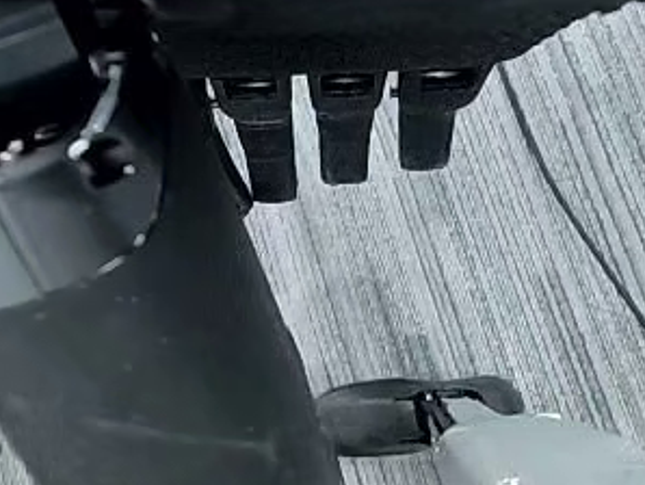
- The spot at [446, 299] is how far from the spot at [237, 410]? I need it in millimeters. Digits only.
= 563
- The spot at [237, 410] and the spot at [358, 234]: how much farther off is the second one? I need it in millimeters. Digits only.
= 562
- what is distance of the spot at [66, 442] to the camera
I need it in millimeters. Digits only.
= 66
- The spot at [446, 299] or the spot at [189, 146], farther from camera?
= spot at [446, 299]
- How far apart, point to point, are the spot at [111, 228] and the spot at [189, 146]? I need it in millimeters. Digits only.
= 13
